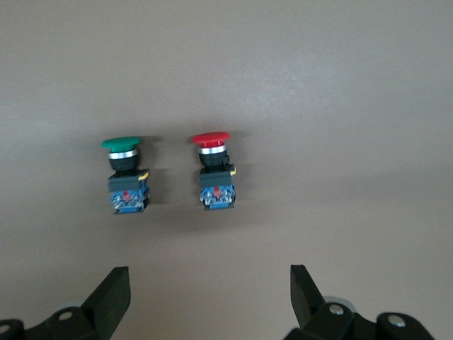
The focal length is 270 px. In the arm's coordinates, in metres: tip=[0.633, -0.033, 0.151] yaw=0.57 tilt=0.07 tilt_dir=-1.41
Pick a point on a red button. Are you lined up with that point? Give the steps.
Red button: at (214, 173)
Spot straight below the gripper: (220, 204)
Offset right in the picture ~ -0.006 m
Offset up in the picture ~ 0.033 m
Picture right, in the arm's axes = (cos(yaw), sin(yaw)) = (cos(0.57), sin(0.57)) = (0.842, 0.540)
Picture up, in the arm's axes = (-sin(yaw), cos(yaw)) = (-0.540, 0.842)
Move = offset right * picture right + offset up * picture up = -0.006 * (0.842, 0.540) + 0.033 * (-0.540, 0.842) = (-0.023, 0.025) m
Target = tip + move = (0.633, -0.033) + (-0.023, 0.025) = (0.610, -0.008) m
Length of the move = sqrt((-0.023)**2 + 0.025**2) = 0.034 m
Lined up (within 0.02 m)? 0.034 >= 0.02, so no
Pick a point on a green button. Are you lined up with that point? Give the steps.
Green button: at (126, 178)
Spot straight below the gripper: (220, 204)
Offset right in the picture ~ -0.099 m
Offset up in the picture ~ 0.030 m
Picture right, in the arm's axes = (cos(yaw), sin(yaw)) = (cos(0.57), sin(0.57)) = (0.842, 0.540)
Picture up, in the arm's axes = (-sin(yaw), cos(yaw)) = (-0.540, 0.842)
Move = offset right * picture right + offset up * picture up = -0.099 * (0.842, 0.540) + 0.030 * (-0.540, 0.842) = (-0.100, -0.028) m
Target = tip + move = (0.633, -0.033) + (-0.100, -0.028) = (0.533, -0.061) m
Length of the move = sqrt((-0.100)**2 + (-0.028)**2) = 0.104 m
Lined up (within 0.02 m)? 0.104 >= 0.02, so no
